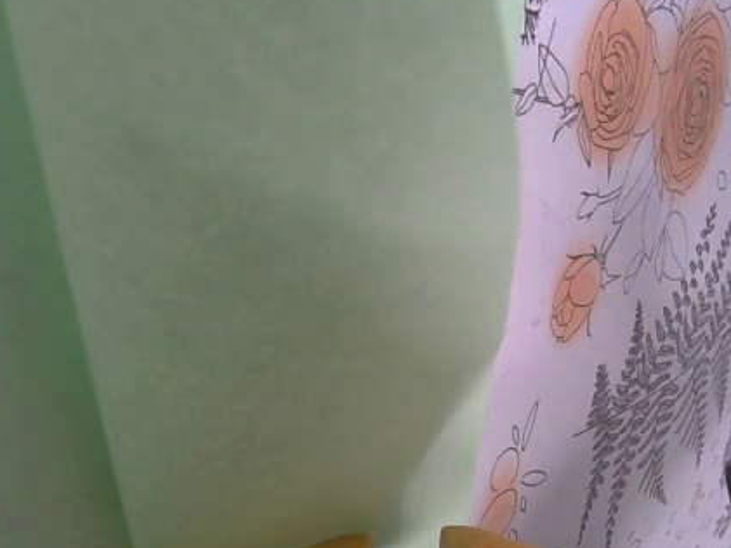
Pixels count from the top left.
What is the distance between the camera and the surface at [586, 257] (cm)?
12.7 cm
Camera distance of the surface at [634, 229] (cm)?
14.1 cm
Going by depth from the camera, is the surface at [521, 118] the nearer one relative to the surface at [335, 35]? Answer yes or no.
No
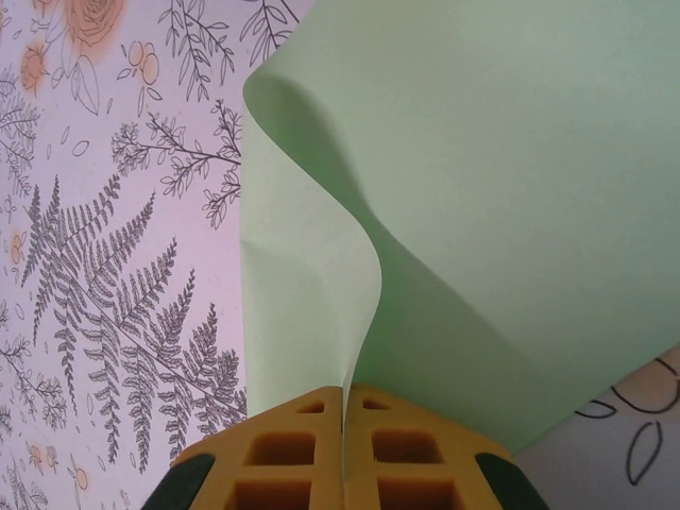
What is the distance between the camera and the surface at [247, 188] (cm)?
11.1 cm
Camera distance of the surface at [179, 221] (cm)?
12.8 cm
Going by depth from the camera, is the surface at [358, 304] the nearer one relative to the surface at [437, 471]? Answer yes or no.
No
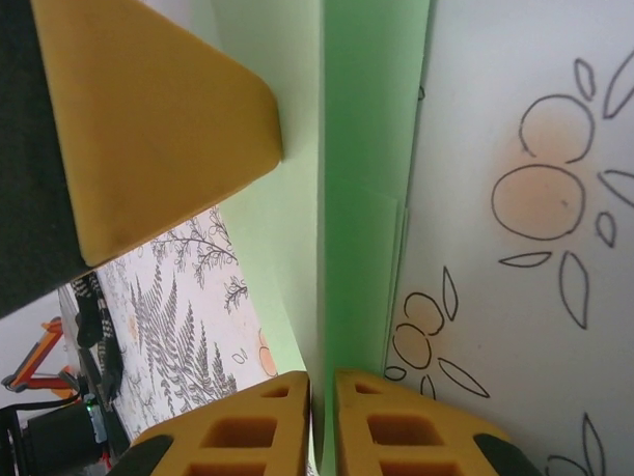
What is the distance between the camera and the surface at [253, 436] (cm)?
7.3 cm
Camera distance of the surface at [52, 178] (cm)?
4.6 cm
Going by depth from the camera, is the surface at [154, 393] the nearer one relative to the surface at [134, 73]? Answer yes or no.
No
